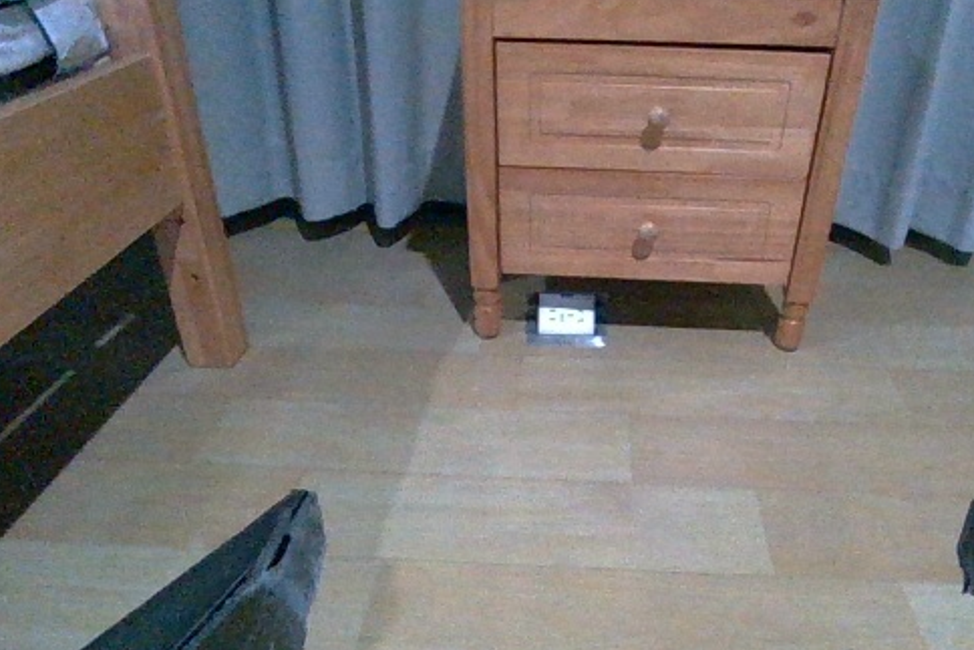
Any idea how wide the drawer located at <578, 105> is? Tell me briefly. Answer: Side to side, the width of the drawer located at <578, 105> is about 13.5 cm.
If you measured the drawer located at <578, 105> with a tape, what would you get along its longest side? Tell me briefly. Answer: From one end to the other, the drawer located at <578, 105> is roughly 36.3 cm.
